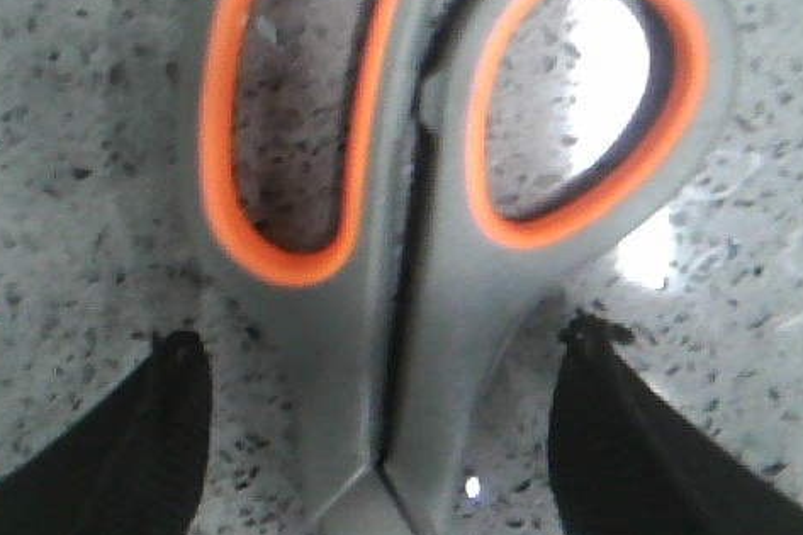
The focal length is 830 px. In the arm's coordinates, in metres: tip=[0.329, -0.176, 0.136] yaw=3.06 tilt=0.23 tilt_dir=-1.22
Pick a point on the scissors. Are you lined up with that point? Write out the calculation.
Scissors: at (389, 371)
Where the gripper would land: (387, 364)
Gap right in the picture: about 0.000 m
Gap up in the picture: about -0.002 m
Picture right, in the arm's axes = (cos(yaw), sin(yaw)) = (cos(3.06), sin(3.06)) = (-0.997, 0.082)
Picture up, in the arm's axes = (-sin(yaw), cos(yaw)) = (-0.082, -0.997)
Move = gap right * picture right + gap up * picture up = 0.000 * (-0.997, 0.082) + (-0.002) * (-0.082, -0.997) = (0.000, 0.002) m
Target = tip + move = (0.329, -0.176) + (0.000, 0.002) = (0.329, -0.174) m
Distance to move = sqrt(0.000^2 + 0.002^2) = 0.002 m
Lined up (within 0.02 m)? 0.002 < 0.02, so yes
